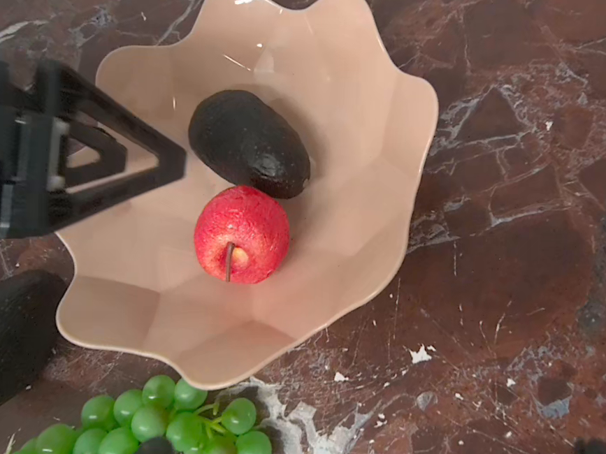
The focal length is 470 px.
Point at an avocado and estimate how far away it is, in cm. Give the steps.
Location: (246, 143)
Endpoints: (198, 104), (303, 189)
Size in pixels = sqrt((303 - 198)^2 + (189 - 104)^2) = 135 px
Real size ≈ 8.7 cm
Depth = focal length * real size / size in pixels = 470 * 8.7 / 135 = 30.3 cm
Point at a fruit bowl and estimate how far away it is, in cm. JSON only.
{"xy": [143, 303], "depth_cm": 28.9}
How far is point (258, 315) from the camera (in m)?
0.281
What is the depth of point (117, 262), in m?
0.304
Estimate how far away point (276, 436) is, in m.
0.280
